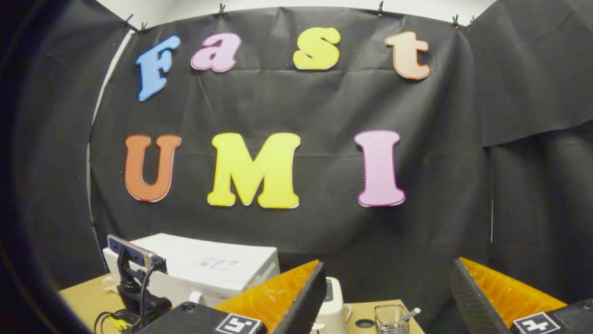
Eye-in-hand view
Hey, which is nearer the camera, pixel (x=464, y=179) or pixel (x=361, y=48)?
Pixel (x=464, y=179).

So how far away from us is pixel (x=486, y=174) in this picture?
0.754 m.

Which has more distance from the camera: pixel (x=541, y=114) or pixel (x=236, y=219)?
Pixel (x=236, y=219).

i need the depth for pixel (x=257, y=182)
0.927 m.

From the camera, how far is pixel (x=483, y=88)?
0.763 m.

